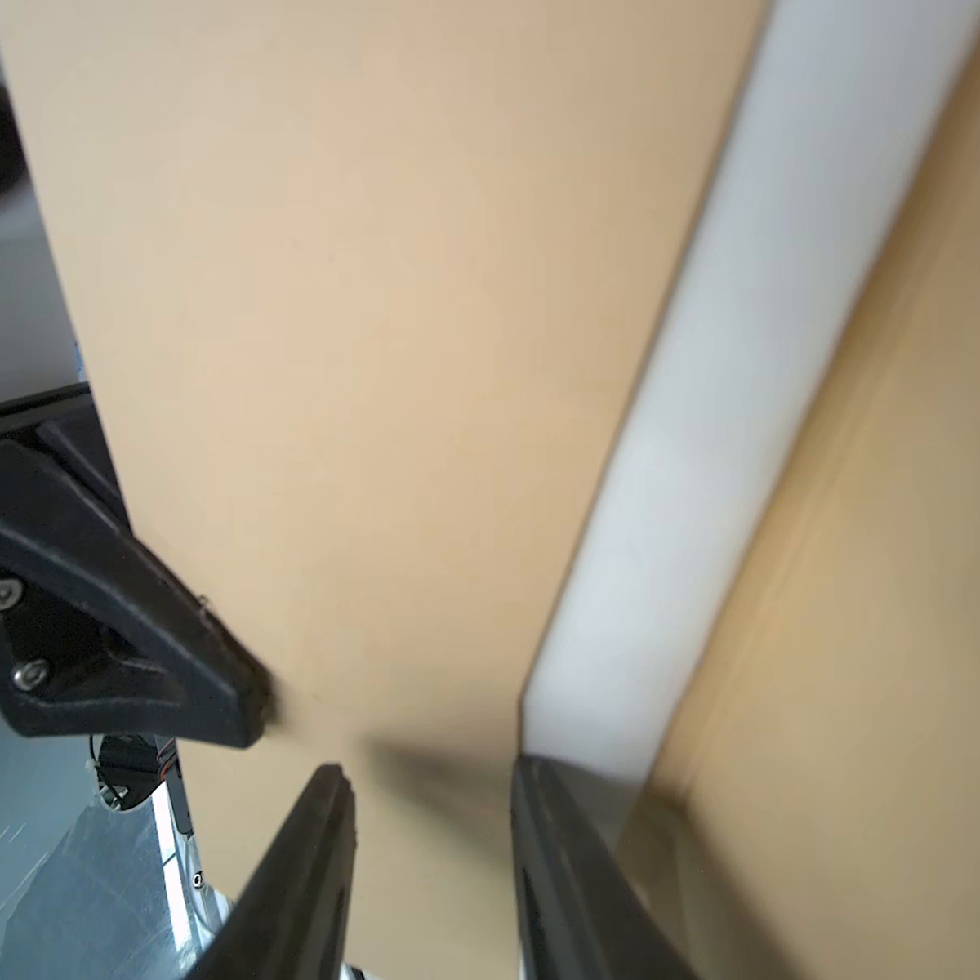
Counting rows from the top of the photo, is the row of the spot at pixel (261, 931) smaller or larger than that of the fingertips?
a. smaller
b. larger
b
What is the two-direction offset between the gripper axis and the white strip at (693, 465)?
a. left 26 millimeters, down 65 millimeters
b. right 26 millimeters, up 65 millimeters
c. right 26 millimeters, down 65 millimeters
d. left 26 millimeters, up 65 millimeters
b
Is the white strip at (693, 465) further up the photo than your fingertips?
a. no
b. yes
b
